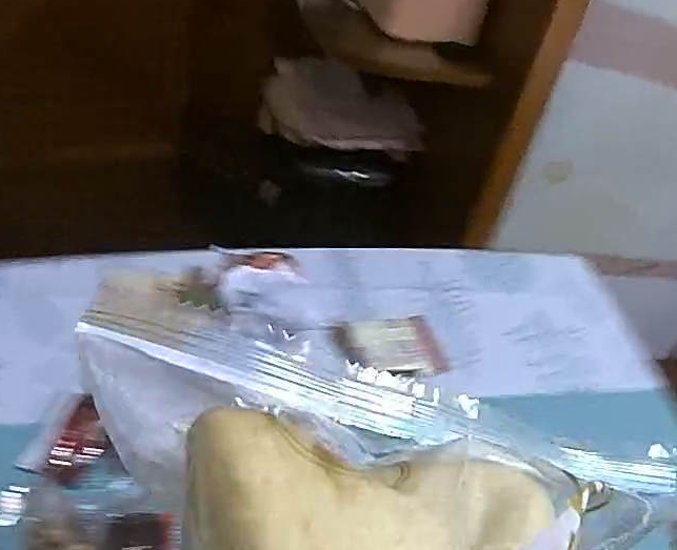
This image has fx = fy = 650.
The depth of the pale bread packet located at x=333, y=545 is 8 cm.
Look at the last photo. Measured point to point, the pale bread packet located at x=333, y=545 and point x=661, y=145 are 123 cm apart.
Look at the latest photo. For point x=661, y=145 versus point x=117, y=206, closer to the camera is point x=661, y=145.
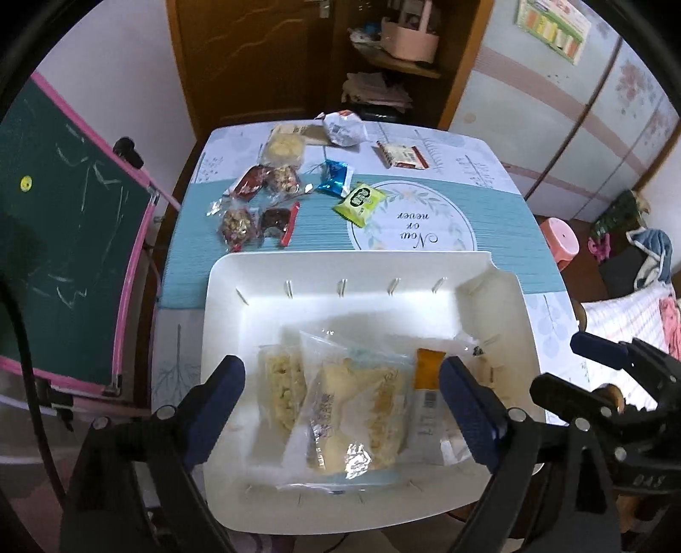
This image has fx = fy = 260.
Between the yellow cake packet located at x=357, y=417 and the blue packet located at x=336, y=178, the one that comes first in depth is the yellow cake packet.
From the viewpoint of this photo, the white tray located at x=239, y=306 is 28 cm away.
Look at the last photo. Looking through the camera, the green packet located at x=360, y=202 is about 35 cm away.
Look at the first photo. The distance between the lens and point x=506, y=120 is 102 cm.
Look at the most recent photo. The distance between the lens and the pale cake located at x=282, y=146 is 38 cm.
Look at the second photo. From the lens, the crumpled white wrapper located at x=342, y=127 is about 39 cm away.
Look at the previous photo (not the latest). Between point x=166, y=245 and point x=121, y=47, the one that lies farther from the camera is point x=166, y=245.
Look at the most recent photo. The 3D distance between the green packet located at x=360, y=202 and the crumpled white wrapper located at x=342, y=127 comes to 16 cm.
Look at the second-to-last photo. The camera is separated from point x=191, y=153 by 165 cm.
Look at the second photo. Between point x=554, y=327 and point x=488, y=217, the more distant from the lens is point x=488, y=217.
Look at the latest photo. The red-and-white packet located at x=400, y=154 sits 41 cm from the camera.
